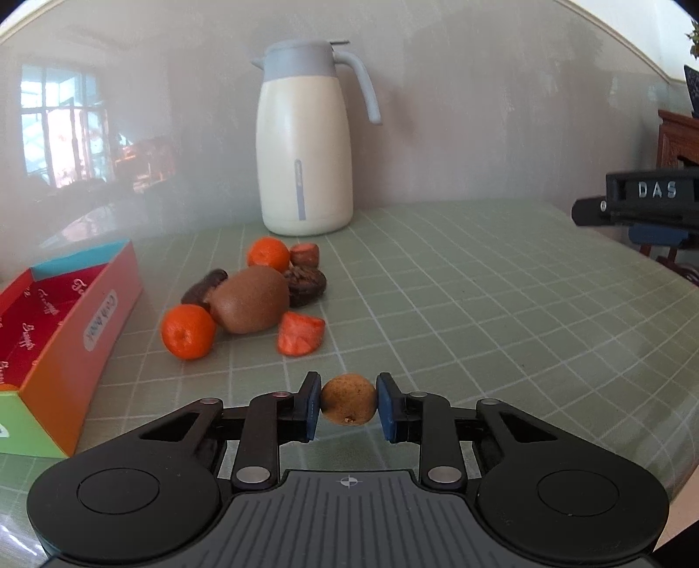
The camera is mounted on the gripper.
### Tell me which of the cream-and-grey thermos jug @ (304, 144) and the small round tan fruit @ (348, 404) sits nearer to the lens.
the small round tan fruit

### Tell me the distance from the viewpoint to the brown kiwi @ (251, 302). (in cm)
approx. 21 centimeters

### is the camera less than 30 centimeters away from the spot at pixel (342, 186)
nope

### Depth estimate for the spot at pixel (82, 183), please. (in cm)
approx. 39 centimeters

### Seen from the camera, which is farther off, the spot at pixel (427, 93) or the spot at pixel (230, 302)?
the spot at pixel (427, 93)

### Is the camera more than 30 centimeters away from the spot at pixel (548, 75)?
yep

